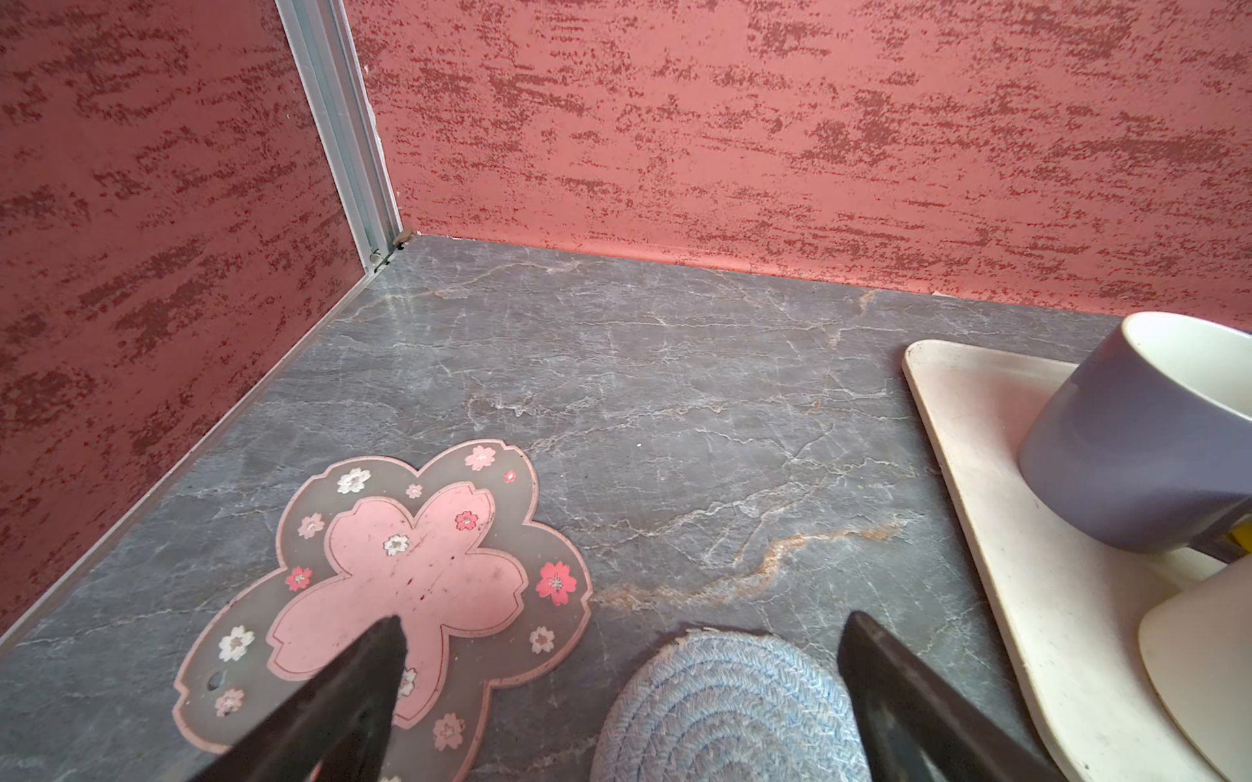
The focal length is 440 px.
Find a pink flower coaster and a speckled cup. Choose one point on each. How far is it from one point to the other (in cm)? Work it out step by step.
Pink flower coaster: pixel (424, 544), depth ≈ 20.7 cm
Speckled cup: pixel (1136, 449), depth ≈ 20.2 cm
Gap in the image plane ≈ 33.2 cm
Depth gap = 20.7 - 20.2 = 0.5 cm
Distance = √(gap in the image plane² + depth gap²) = √(33.2² + 0.5²) = 33.2 cm
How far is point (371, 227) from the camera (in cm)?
42.6
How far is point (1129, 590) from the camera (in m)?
0.212
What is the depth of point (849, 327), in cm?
36.4
